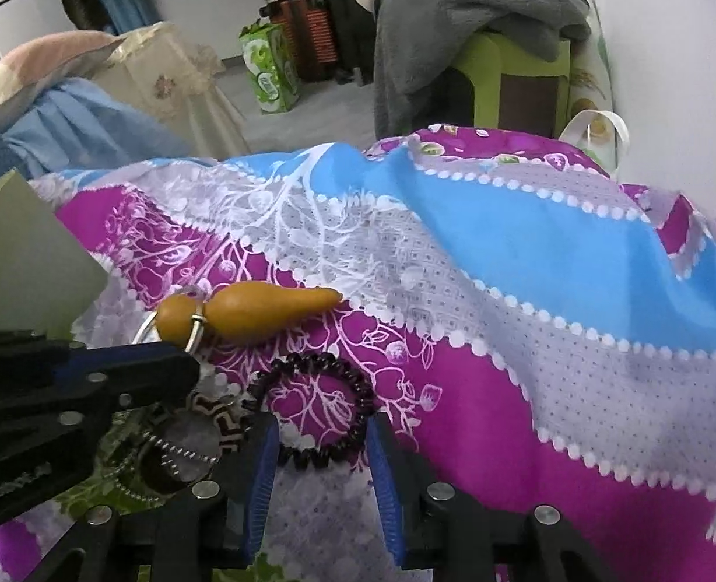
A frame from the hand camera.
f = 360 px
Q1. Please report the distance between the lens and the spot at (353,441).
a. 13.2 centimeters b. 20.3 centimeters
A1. a.

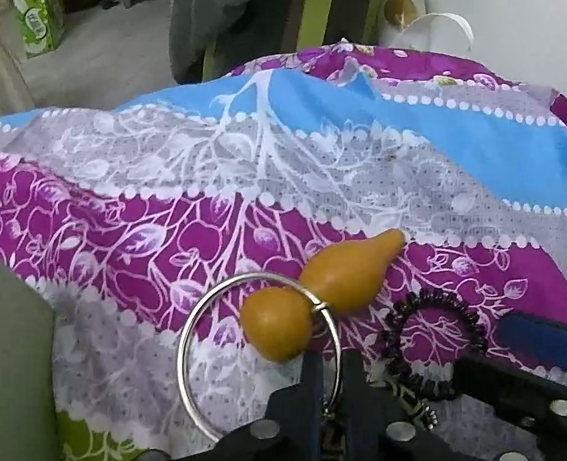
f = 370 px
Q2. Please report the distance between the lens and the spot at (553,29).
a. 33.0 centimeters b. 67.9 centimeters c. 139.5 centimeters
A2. a.

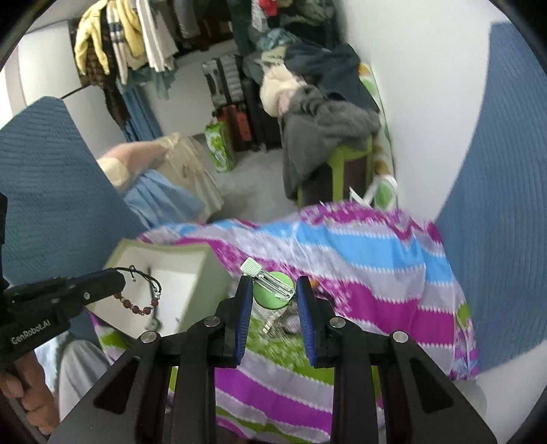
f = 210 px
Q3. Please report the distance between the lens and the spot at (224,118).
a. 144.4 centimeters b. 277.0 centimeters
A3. a.

